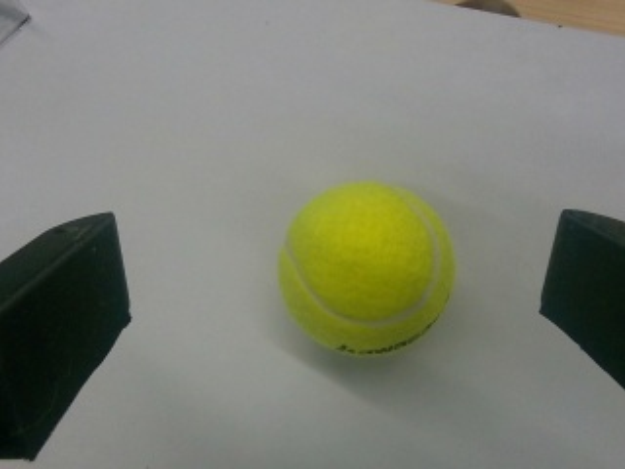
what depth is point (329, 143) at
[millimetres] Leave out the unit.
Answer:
238
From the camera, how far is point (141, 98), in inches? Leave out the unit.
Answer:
11.1
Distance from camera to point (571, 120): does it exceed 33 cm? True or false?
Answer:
false
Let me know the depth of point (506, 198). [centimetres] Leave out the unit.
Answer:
20.5
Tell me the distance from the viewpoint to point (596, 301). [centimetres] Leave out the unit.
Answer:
7.5
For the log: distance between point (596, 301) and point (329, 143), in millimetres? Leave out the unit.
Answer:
179
